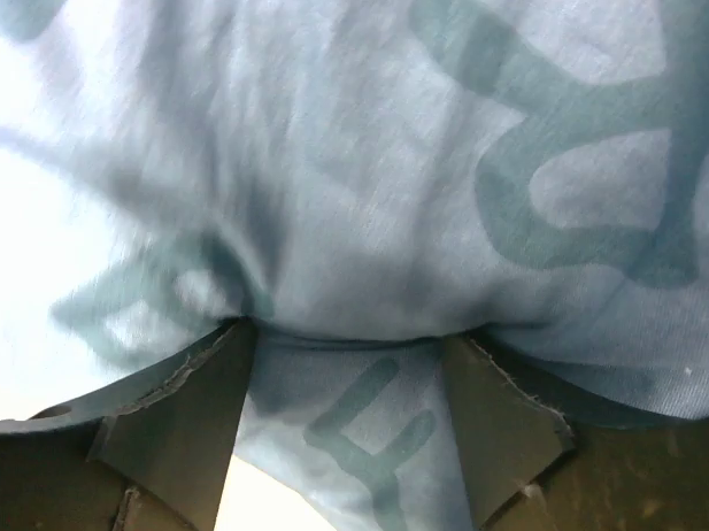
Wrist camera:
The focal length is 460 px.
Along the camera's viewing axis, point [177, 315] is 0.137m out.
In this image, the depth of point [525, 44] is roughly 0.098m.
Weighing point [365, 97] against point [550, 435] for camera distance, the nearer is point [550, 435].
